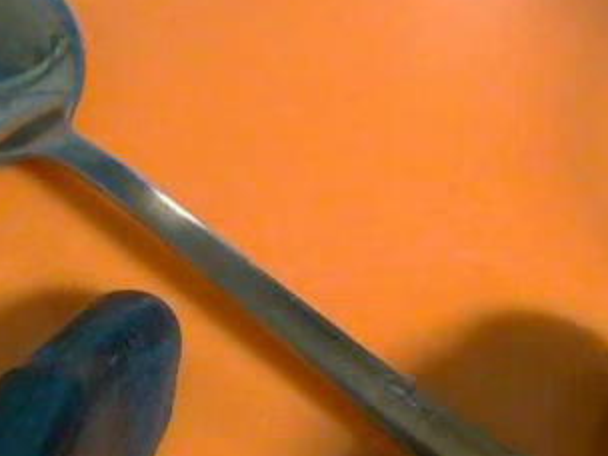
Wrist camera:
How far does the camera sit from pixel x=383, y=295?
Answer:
110 mm.
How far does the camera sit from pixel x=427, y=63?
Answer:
132 mm.
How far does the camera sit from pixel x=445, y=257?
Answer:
114 mm.
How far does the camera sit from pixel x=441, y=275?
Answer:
112 mm.
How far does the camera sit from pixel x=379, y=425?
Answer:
98 mm.
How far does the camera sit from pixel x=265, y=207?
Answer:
116 mm.
